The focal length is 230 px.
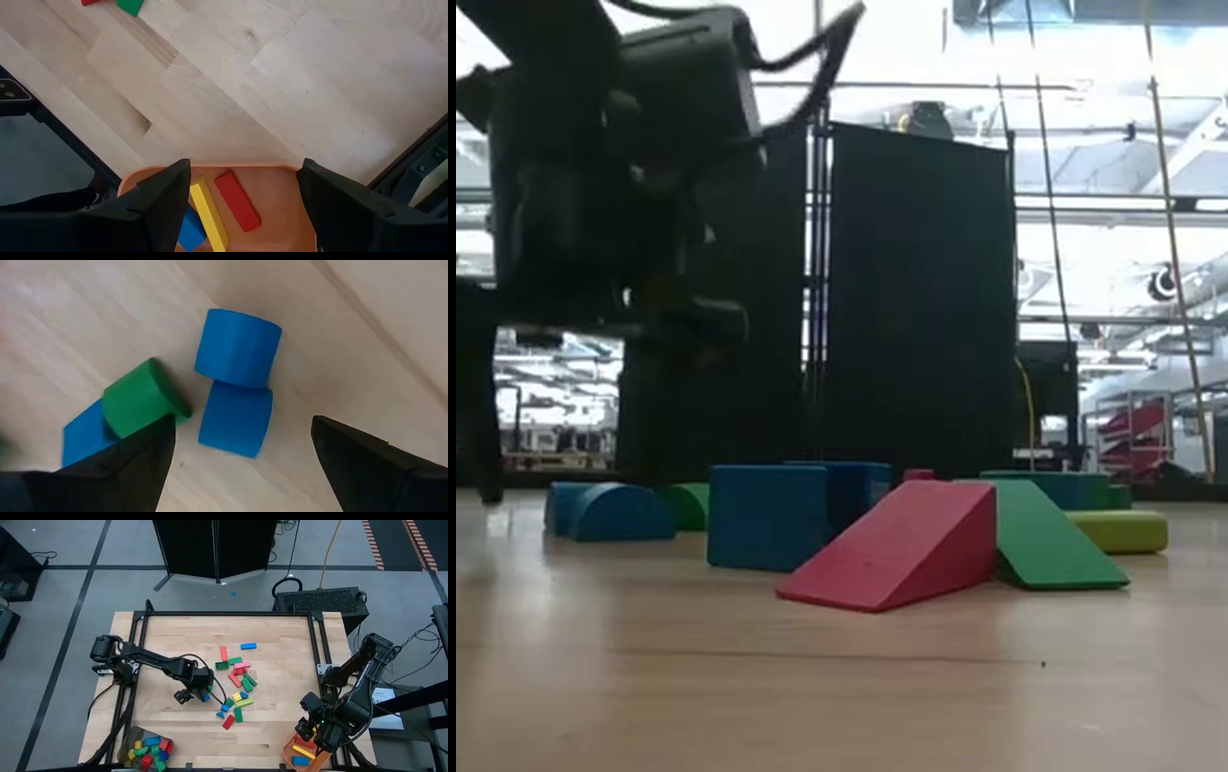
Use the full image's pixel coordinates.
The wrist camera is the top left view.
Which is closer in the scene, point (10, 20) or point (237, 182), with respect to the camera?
point (237, 182)

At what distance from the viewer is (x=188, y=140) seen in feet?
0.976

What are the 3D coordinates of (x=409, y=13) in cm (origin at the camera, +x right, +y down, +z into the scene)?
(20.1, -12.4, 24.4)

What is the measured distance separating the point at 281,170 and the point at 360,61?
0.512 ft

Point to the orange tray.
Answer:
(287, 209)

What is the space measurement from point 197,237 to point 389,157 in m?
0.247

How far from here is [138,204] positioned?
0.200 ft

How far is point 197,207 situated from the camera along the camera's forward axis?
0.273m

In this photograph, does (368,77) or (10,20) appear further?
(10,20)

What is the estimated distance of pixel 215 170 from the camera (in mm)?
293

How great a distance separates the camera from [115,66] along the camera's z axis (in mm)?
301

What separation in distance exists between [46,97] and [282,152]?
338 millimetres

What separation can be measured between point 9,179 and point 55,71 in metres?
1.560

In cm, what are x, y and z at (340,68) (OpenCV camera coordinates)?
(13.3, -6.9, 26.1)

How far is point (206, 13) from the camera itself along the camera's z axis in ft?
0.906

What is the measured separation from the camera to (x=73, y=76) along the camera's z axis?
31.2 centimetres

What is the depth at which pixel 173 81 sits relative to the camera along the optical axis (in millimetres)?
292
